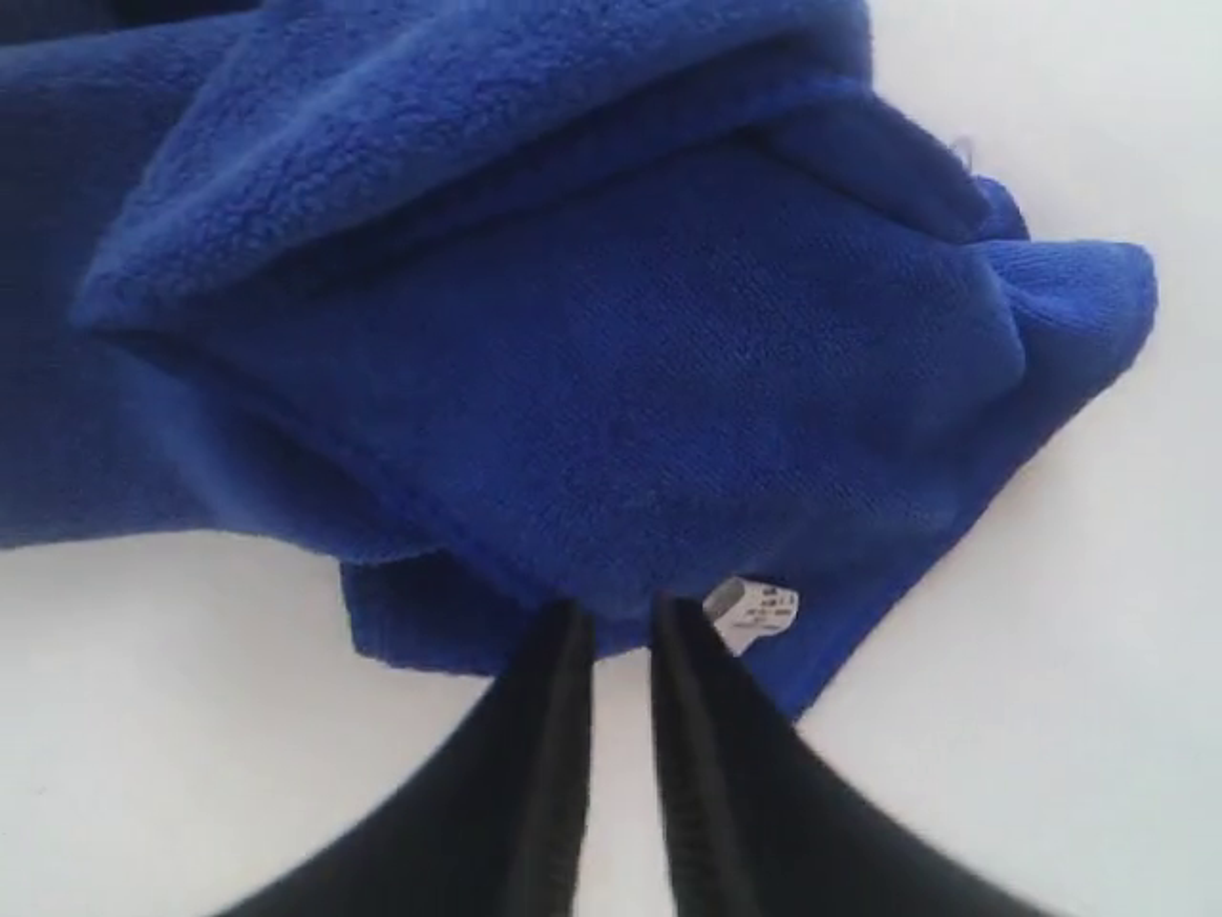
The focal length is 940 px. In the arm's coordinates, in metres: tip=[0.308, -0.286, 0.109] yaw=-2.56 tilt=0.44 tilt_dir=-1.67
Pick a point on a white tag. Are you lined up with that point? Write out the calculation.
White tag: pixel (755, 612)
Where the gripper would land: (503, 557)
Error right in the picture ≈ 0.052 m
Error up in the picture ≈ -0.012 m
Picture right, in the arm's axes = (cos(yaw), sin(yaw)) = (cos(-2.56), sin(-2.56)) = (-0.836, -0.549)
Picture up, in the arm's axes = (-sin(yaw), cos(yaw)) = (0.549, -0.836)
Move = error right * picture right + error up * picture up = 0.052 * (-0.836, -0.549) + (-0.012) * (0.549, -0.836) = (-0.050, -0.019) m
Target = tip + move = (0.308, -0.286) + (-0.050, -0.019) = (0.258, -0.305) m
Length of the move = sqrt((-0.050)^2 + (-0.019)^2) = 0.053 m
Lined up (within 0.02 m)? 0.053 >= 0.02, so no
